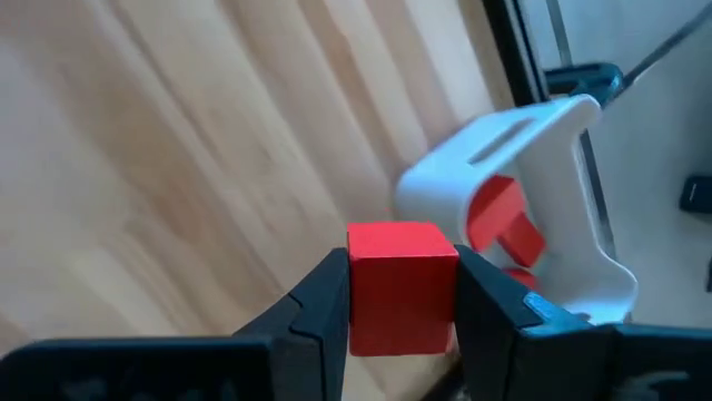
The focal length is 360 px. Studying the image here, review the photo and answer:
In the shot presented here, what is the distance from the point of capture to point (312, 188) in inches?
9.41

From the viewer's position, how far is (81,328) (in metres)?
0.19

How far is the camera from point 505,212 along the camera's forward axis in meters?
0.29

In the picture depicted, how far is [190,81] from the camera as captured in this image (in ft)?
0.64

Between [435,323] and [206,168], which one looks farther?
[206,168]

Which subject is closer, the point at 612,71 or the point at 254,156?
the point at 254,156

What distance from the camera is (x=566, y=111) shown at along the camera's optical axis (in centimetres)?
25.2

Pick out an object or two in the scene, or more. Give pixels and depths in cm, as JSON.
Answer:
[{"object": "red cube", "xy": [402, 285], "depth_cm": 9.1}]

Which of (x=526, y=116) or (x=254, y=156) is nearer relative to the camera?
(x=254, y=156)

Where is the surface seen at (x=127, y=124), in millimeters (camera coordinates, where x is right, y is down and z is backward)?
(-121, -40, -183)

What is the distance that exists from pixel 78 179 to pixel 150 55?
2.85 inches

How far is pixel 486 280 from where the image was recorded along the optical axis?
81mm

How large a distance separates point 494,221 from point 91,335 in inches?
10.73

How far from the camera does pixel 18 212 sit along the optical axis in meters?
0.17

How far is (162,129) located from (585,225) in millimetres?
323

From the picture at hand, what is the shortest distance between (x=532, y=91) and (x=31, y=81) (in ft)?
1.10

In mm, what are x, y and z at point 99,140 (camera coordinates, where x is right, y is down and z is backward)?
(-132, -30, -179)

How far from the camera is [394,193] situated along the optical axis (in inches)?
10.72
